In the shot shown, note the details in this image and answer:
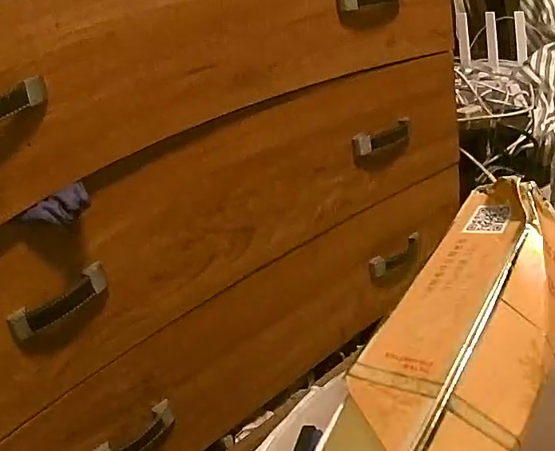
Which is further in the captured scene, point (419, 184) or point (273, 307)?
point (419, 184)

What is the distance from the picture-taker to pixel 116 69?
41.7 centimetres

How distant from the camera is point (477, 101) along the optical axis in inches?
35.50

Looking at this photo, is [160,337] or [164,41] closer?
[164,41]

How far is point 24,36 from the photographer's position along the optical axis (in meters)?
0.356

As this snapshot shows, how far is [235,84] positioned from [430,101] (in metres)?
0.323

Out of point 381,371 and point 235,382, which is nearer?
point 381,371

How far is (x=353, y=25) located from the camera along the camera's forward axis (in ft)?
1.854

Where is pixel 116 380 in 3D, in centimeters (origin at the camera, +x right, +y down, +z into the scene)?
(-17.9, 15.5, 49.1)

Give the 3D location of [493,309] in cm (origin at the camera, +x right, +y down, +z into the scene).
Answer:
(4.0, 1.5, 8.4)

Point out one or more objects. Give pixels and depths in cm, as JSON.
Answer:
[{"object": "long orange-and-gold carton", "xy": [454, 355], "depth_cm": 8.0}]

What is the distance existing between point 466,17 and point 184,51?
94.5 cm

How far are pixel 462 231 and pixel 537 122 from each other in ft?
2.981

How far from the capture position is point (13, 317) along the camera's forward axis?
40.8 cm

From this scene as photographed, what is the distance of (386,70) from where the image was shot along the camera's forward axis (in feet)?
2.028

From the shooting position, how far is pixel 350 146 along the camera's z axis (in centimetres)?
61.7

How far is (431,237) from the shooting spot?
0.762 metres

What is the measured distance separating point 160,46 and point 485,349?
433 mm
